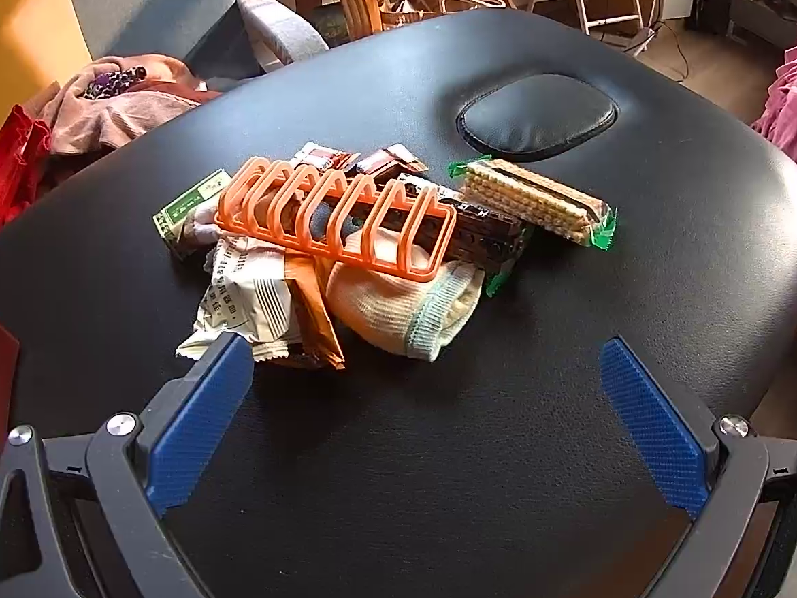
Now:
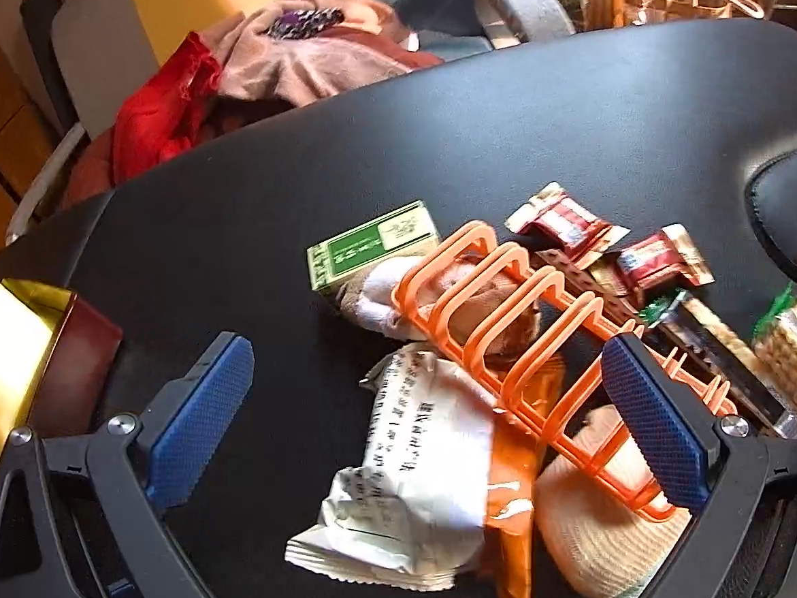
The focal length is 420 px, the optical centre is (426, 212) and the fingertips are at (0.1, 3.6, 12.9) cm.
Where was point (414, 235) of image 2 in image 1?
[221, 187]
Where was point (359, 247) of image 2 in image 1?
[187, 204]
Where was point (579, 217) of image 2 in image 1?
[327, 153]
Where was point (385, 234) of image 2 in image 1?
[203, 192]
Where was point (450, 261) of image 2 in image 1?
[243, 177]
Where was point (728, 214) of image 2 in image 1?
[442, 132]
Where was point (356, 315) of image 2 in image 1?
[195, 235]
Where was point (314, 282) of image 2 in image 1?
[161, 233]
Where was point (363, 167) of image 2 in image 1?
[179, 169]
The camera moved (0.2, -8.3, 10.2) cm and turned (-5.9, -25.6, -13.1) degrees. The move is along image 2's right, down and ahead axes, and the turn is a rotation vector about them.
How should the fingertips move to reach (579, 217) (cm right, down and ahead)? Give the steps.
In image 1: (327, 153)
Lens distortion: small
With the camera's turn undone = (327, 153) rotated by (5.9, 25.6, 13.1) degrees = (538, 108)
Shift in y = 108 - 217 = -109 px
Pixels from centre = 108 - 212 = -104 px
Depth = (focal length * move down - pixels from centre * move ahead) / shift = (420 * (-8.3) - (-104) * 10.2) / (-109) = (-3486 - (-1060.8)) / (-109) = -2425.2 / (-109) = 22.2 cm
Right of the camera ~ 8.5 cm
Down from the camera ~ 0.3 cm
From the fingertips = (right, down, depth) - fingertips = (8.5, 0.3, 22.2) - (0.1, 3.6, 12.9) = (8.4, -3.3, 9.3) cm
If I closed now, would that point be between the fingertips? no
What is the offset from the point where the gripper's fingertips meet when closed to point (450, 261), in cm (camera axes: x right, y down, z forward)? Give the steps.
In image 1: (243, 177)
Lens distortion: small
With the camera's turn undone = (243, 177) rotated by (5.9, 25.6, 13.1) degrees = (455, 120)
Shift in y = 120 - 261 = -141 px
Pixels from centre = 120 - 212 = -92 px
Depth = (focal length * move down - pixels from centre * move ahead) / shift = (420 * (-8.3) - (-92) * 10.2) / (-141) = (-3486 - (-938.4)) / (-141) = -2547.6 / (-141) = 18.1 cm
Right of the camera = (x - centre x) * depth / focal length = (450 - 426) * 18.1 / 420 = 1.0 cm
Down from the camera = (y - centre y) * depth / focal length = (261 - 212) * 18.1 / 420 = 2.1 cm
From the fingertips = (right, down, depth) - fingertips = (1.0, 2.1, 18.1) - (0.1, 3.6, 12.9) = (0.9, -1.5, 5.2) cm
If I closed now, would that point be between the fingertips? no
